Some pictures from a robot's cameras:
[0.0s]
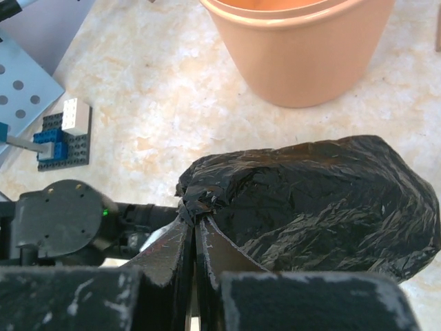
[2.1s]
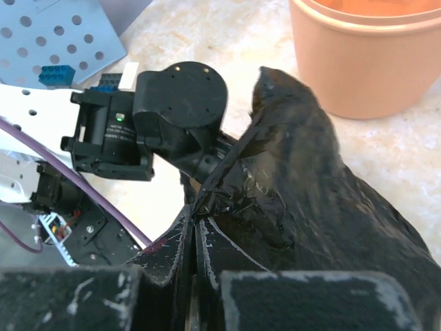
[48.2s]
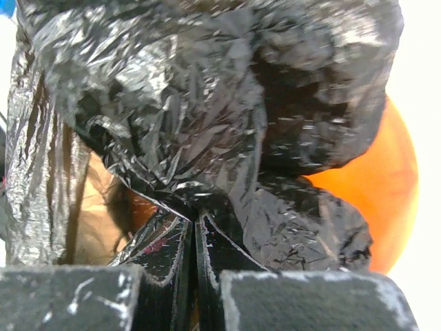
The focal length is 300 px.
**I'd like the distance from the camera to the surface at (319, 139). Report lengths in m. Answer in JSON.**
{"result_m": 0.147}

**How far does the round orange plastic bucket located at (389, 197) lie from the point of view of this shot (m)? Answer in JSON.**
{"result_m": 0.237}

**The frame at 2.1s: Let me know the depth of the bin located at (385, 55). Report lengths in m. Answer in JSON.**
{"result_m": 0.332}

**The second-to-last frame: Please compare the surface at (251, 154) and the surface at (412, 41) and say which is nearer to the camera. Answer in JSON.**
{"result": "surface at (251, 154)"}

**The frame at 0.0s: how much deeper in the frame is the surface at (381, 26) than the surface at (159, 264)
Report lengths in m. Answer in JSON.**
{"result_m": 0.278}

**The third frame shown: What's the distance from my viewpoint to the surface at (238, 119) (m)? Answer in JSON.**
{"result_m": 0.107}

